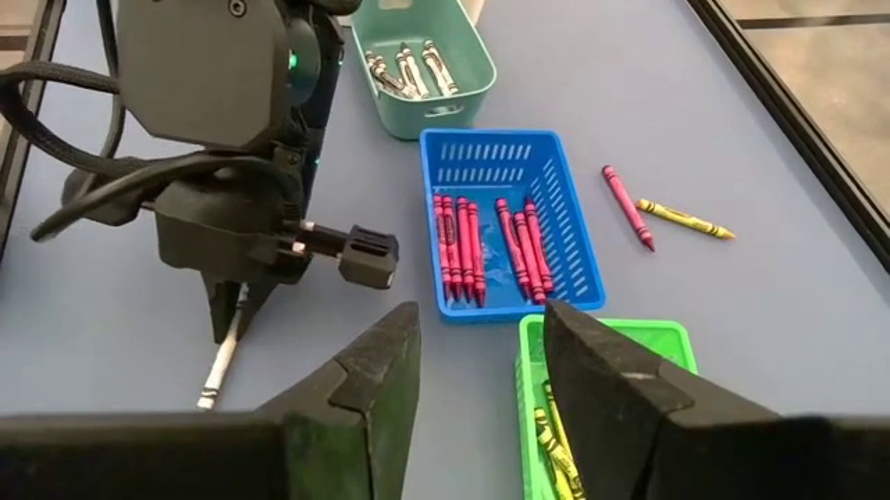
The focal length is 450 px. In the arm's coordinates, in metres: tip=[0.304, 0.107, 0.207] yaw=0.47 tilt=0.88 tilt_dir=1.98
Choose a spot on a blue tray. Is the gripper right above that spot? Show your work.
Blue tray: at (508, 153)
Going straight down, the gripper lands at: (432, 436)
Gap right in the image: about 0.056 m
Gap up in the image: about 0.213 m
Image right, in the arm's axes = (cos(yaw), sin(yaw)) = (cos(0.47), sin(0.47)) = (0.892, 0.453)
Image up, in the arm's axes = (-sin(yaw), cos(yaw)) = (-0.453, 0.892)
Move = gap right * image right + gap up * image up = 0.056 * (0.892, 0.453) + 0.213 * (-0.453, 0.892) = (-0.047, 0.215) m
New position = tip + move = (0.304, 0.107) + (-0.047, 0.215) = (0.257, 0.322) m
Length of the move = sqrt((-0.047)^2 + 0.215^2) = 0.220 m
Lined up (within 0.02 m)? 0.220 >= 0.02, so no
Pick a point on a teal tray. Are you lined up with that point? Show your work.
Teal tray: at (466, 63)
Going straight down, the gripper lands at: (432, 436)
Gap right in the image: about 0.025 m
Gap up in the image: about 0.327 m
Image right, in the arm's axes = (cos(yaw), sin(yaw)) = (cos(0.47), sin(0.47)) = (0.892, 0.453)
Image up, in the arm's axes = (-sin(yaw), cos(yaw)) = (-0.453, 0.892)
Move = gap right * image right + gap up * image up = 0.025 * (0.892, 0.453) + 0.327 * (-0.453, 0.892) = (-0.126, 0.303) m
New position = tip + move = (0.304, 0.107) + (-0.126, 0.303) = (0.178, 0.410) m
Length of the move = sqrt((-0.126)^2 + 0.303^2) = 0.328 m
Lined up (within 0.02 m)? 0.328 >= 0.02, so no
